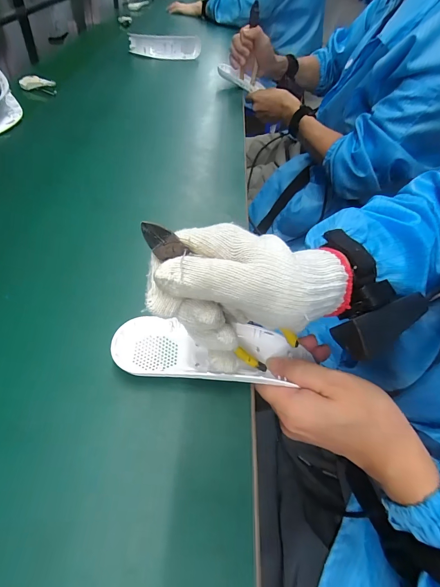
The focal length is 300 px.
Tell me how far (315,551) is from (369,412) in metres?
0.224

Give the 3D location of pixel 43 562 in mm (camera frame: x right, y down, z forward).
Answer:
(-196, 287, 342)

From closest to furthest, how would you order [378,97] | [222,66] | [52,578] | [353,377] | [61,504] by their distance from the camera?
[353,377] < [52,578] < [61,504] < [378,97] < [222,66]

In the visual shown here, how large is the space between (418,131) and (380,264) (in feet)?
1.257

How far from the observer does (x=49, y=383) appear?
16.22 inches

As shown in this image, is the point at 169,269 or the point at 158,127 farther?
the point at 158,127

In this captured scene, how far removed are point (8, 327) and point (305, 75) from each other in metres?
0.857

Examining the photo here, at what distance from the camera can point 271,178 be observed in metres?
0.796

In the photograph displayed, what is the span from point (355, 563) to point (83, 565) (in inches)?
11.51

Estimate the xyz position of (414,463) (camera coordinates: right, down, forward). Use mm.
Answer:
(129, 111, 231)

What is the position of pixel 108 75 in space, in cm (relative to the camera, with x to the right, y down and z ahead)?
(-27.4, -53.3, 66.0)

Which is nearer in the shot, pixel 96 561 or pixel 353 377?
pixel 353 377

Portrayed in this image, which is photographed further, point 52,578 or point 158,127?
point 158,127

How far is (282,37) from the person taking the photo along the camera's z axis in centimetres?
117.6

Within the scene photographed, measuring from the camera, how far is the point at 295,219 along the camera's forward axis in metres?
0.760

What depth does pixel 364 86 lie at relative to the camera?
529 millimetres

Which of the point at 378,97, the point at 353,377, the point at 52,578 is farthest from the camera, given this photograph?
the point at 378,97

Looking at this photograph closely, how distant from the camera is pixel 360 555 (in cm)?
35.6

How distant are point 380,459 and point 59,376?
1.260 feet

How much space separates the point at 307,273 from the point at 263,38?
0.653 meters

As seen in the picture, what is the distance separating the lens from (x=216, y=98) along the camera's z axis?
640 mm

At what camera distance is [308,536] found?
37.1cm

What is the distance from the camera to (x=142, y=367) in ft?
0.836
